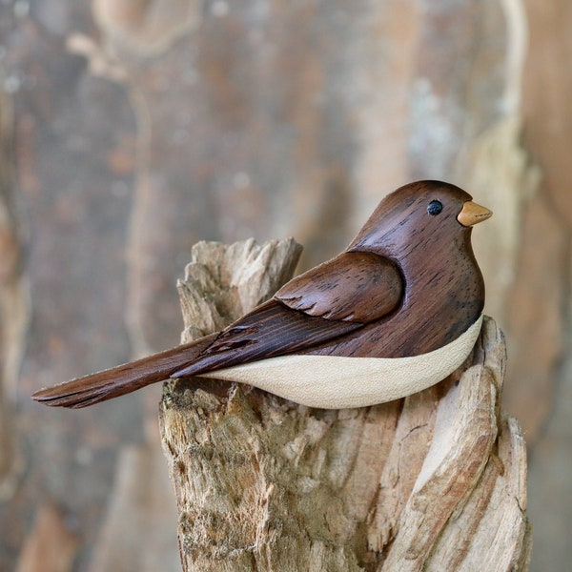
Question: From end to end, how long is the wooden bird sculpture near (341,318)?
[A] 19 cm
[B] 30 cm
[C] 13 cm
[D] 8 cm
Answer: D

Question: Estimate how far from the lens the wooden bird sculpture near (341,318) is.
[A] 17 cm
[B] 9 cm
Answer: A

